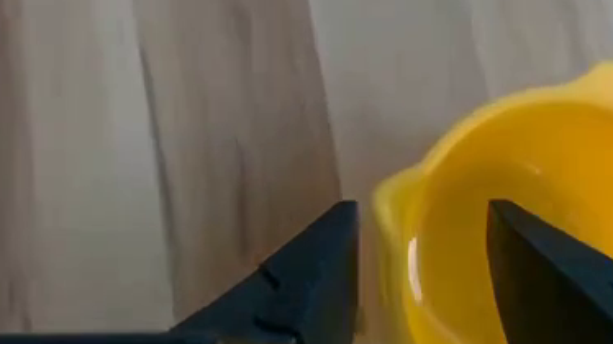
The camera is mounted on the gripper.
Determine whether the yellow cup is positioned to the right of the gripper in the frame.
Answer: Yes.
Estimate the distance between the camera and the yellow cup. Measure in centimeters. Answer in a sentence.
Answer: In camera coordinates, the yellow cup has a depth of 12.2 centimetres.
